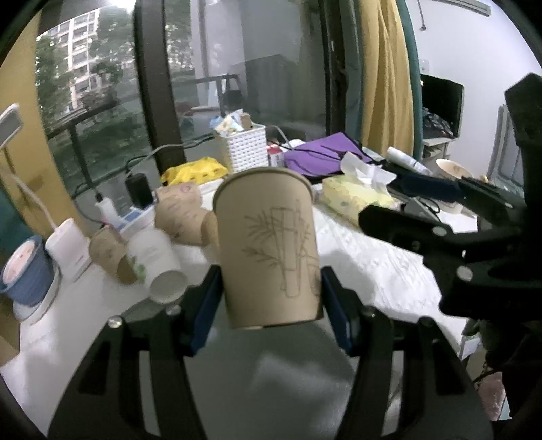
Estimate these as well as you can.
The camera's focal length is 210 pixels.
Let me check the distance from the spot at pixel <296, 223> to the tan paper cup at <267, 246>. Measure in centimetres. Return JSON.
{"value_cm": 2.0}
Distance, the spot at pixel <160, 262> to the spot at pixel <247, 100>? Measure in centimetres. Return JSON.
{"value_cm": 61.6}
From the viewpoint of this shot, is the tan paper cup at <267, 246> under 20 centimeters away? Return JSON.
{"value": true}
What distance is the spot at pixel <178, 256> from the camera at? Measure in centimetres. Return JSON.
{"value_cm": 29.5}
The spot at pixel <160, 262> farther than the spot at pixel <283, 390> by? Measure in centimetres. Return JSON.
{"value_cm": 7.1}
